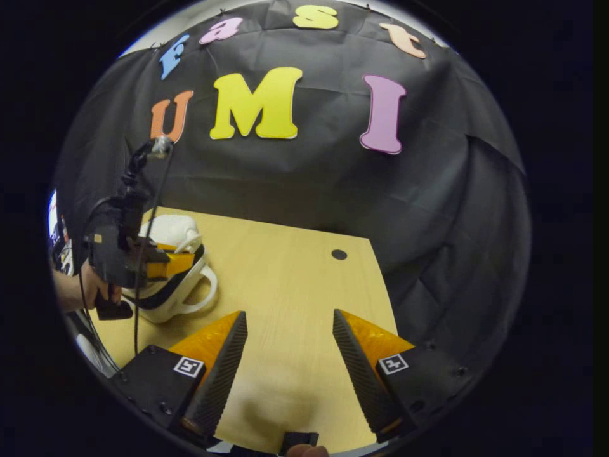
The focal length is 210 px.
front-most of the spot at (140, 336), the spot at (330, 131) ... The spot at (140, 336).
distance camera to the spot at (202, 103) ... 65.9 cm.
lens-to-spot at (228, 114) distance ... 67.1 cm.
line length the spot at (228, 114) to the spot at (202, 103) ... 16.2 cm.
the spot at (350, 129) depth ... 63.8 cm.
